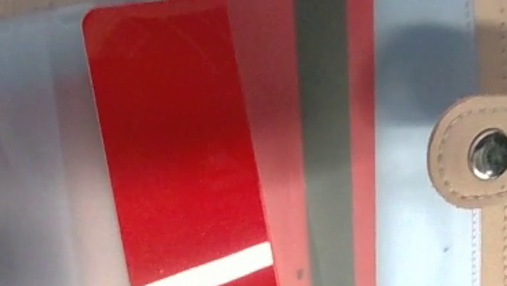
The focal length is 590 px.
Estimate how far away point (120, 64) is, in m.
0.104
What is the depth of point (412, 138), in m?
0.129
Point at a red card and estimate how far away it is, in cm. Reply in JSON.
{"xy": [161, 46], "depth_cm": 10.4}
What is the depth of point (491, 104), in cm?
11.1
